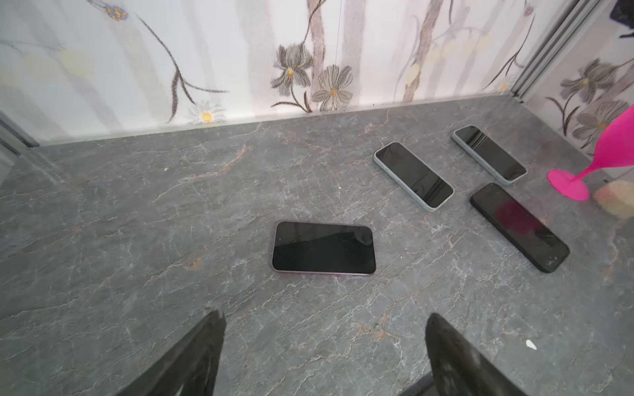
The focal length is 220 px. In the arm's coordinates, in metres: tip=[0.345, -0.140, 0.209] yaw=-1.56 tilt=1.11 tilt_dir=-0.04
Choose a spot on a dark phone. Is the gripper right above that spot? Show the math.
Dark phone: at (313, 248)
Spot straight below the gripper: (305, 355)
Gap right in the image ~ 0.006 m
Gap up in the image ~ 0.119 m
Image right, in the arm's axes = (cos(yaw), sin(yaw)) = (cos(-1.56), sin(-1.56)) = (0.011, -1.000)
Image up, in the arm's axes = (-sin(yaw), cos(yaw)) = (1.000, 0.011)
Move = gap right * image right + gap up * image up = 0.006 * (0.011, -1.000) + 0.119 * (1.000, 0.011) = (0.119, -0.005) m
New position = tip + move = (0.345, -0.140) + (0.119, -0.005) = (0.464, -0.145) m
Distance to move = sqrt(0.119**2 + (-0.005)**2) = 0.119 m
Lined up (within 0.02 m)? 0.119 >= 0.02, so no
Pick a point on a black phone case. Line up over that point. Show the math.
Black phone case: at (492, 220)
Spot straight below the gripper: (305, 355)
Gap right in the image ~ 0.310 m
Gap up in the image ~ 0.177 m
Image right, in the arm's axes = (cos(yaw), sin(yaw)) = (cos(-1.56), sin(-1.56)) = (0.011, -1.000)
Image up, in the arm's axes = (-sin(yaw), cos(yaw)) = (1.000, 0.011)
Move = gap right * image right + gap up * image up = 0.310 * (0.011, -1.000) + 0.177 * (1.000, 0.011) = (0.180, -0.308) m
New position = tip + move = (0.345, -0.140) + (0.180, -0.308) = (0.525, -0.448) m
Distance to move = sqrt(0.180**2 + (-0.308)**2) = 0.357 m
Already lined up (within 0.02 m)? 0.357 >= 0.02, so no
